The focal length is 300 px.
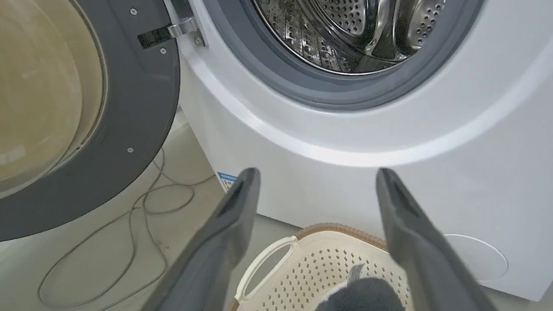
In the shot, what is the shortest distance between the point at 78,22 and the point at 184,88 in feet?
0.595

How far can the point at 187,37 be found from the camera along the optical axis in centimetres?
45.9

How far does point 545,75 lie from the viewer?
0.221 m

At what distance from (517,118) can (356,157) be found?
197 millimetres

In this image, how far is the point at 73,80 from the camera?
0.371m

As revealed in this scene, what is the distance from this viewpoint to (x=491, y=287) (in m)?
0.404

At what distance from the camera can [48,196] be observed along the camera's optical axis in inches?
17.36

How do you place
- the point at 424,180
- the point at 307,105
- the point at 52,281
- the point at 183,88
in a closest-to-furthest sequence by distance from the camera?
the point at 424,180 → the point at 307,105 → the point at 183,88 → the point at 52,281

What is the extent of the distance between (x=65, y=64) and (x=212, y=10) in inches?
7.35

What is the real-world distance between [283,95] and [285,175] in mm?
150

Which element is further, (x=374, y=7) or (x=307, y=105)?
(x=374, y=7)

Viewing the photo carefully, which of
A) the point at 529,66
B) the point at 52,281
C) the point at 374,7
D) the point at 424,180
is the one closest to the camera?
the point at 529,66

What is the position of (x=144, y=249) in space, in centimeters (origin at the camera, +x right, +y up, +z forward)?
(-31.1, -22.5, 73.5)

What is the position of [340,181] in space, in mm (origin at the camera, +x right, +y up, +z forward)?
(98, -40, 443)

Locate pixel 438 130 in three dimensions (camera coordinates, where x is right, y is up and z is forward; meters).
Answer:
(0.188, 0.029, 0.320)

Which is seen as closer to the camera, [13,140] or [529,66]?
[529,66]

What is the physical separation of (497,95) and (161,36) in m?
0.416

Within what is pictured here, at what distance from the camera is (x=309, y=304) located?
1.596 feet

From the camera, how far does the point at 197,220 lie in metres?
0.765

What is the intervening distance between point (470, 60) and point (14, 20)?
460 millimetres

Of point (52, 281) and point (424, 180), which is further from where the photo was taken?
point (52, 281)

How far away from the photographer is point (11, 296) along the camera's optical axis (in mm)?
726

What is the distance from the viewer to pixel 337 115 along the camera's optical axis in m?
0.393
